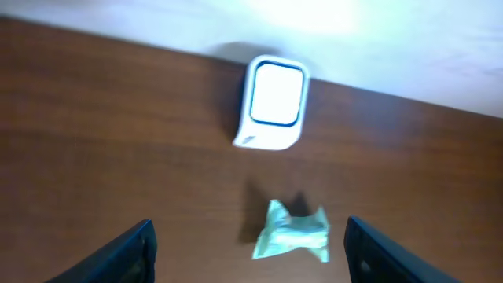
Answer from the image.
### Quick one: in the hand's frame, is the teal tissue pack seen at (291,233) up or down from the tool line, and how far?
Down 19.4 centimeters.

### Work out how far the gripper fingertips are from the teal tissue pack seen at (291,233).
27.6 centimeters.

